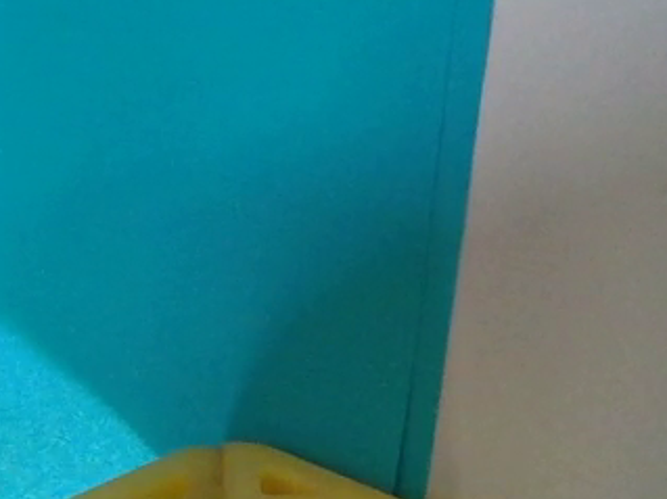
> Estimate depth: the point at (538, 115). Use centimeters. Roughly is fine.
7 centimeters
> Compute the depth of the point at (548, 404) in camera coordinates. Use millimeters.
76 millimeters
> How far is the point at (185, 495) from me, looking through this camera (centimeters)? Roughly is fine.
8 centimeters
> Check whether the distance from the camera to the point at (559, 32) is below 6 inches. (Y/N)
Y
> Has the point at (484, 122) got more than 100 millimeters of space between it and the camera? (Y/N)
N
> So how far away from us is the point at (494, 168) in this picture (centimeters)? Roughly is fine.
7 centimeters
